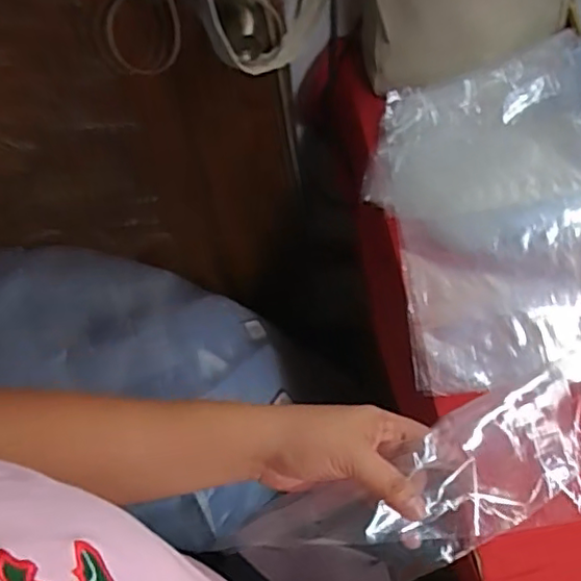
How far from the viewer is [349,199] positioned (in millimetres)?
1067

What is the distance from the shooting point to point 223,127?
35.22 inches

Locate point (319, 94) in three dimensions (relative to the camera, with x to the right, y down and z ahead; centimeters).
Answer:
(5.3, -28.2, 101.5)

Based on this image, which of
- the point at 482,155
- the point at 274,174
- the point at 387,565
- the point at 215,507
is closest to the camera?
the point at 387,565

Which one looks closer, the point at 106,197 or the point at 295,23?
the point at 295,23

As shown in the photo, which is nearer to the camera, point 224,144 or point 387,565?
point 387,565

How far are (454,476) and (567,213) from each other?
0.412 m

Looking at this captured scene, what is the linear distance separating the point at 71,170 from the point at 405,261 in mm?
452

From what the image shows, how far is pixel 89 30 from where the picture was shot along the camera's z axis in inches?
30.10

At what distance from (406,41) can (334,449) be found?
59.3 cm

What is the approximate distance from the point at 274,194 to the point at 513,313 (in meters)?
0.456

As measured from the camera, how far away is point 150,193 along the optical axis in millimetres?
965

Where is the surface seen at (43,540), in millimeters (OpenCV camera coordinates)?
(-92, 96, 241)

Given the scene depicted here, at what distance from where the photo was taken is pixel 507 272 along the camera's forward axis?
28.00 inches

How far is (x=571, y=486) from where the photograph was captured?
0.473 metres

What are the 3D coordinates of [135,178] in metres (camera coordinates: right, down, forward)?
(-0.199, -0.140, 0.937)

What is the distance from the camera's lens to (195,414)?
1.427ft

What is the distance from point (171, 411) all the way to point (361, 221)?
72.5 centimetres

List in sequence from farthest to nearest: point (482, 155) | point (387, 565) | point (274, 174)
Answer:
point (274, 174) > point (482, 155) > point (387, 565)

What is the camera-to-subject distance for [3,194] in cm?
89.5

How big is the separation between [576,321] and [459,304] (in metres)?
0.132

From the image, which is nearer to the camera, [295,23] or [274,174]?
[295,23]

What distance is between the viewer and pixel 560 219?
716mm
